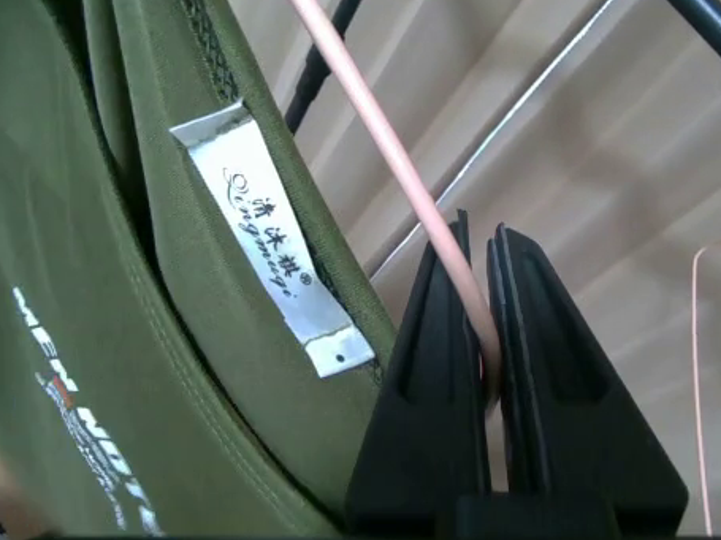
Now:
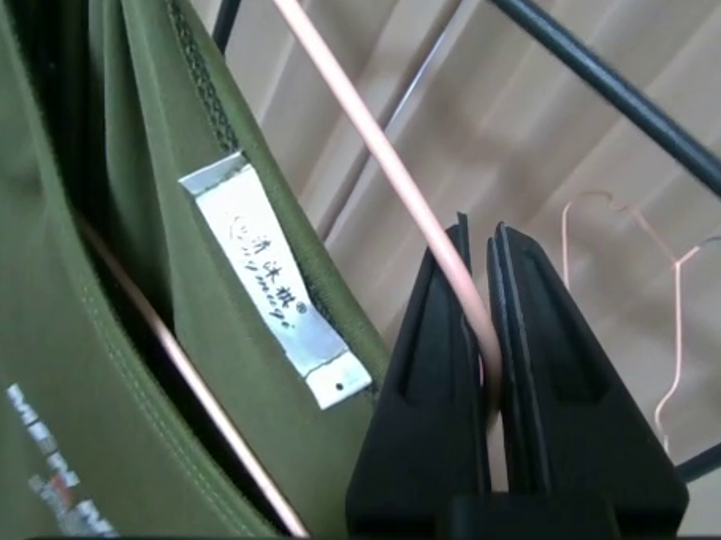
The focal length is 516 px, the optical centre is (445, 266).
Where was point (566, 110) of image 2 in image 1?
[716, 135]
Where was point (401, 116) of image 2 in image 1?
[517, 119]
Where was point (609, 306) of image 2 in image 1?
[719, 358]
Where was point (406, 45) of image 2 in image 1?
[538, 38]
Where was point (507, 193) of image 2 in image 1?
[623, 218]
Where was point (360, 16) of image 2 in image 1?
[487, 1]
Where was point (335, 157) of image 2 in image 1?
[432, 150]
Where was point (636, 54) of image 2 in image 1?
out of view
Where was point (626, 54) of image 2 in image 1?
out of view
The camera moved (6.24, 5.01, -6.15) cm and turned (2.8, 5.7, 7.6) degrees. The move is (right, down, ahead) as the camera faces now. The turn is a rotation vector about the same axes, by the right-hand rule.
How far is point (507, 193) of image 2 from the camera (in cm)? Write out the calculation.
In image 1: (623, 218)
Lens distortion: small
With the camera's turn undone = (623, 218) rotated by (-2.8, -5.7, -7.6) degrees = (561, 225)
Shift in x = 561 - 507 = 54 px
Pixels from centre = 561 - 445 = 116 px
Depth = (focal length * move right - pixels from centre * move ahead) / shift = (516 * 6.24 - 116 * (-6.15)) / 54 = (3219.84 - (-713.4)) / 54 = 3933.24 / 54 = 72.8 cm
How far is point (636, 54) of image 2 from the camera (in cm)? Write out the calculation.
In image 1: out of view, so can't triangulate
Depth by eye ≈ 56.9 cm
